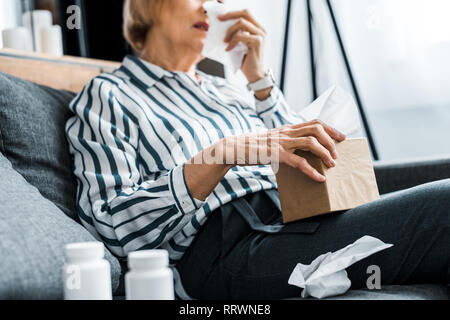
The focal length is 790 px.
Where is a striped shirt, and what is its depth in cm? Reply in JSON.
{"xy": [156, 152], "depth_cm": 133.3}
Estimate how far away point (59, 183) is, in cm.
128.8
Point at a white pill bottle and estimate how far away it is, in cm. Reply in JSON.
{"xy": [86, 272], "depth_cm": 85.8}
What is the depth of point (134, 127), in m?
1.348
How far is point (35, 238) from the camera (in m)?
0.975
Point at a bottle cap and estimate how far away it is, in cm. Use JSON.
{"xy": [148, 259], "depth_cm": 84.3}
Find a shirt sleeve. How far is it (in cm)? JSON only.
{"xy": [122, 177], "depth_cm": 126.9}
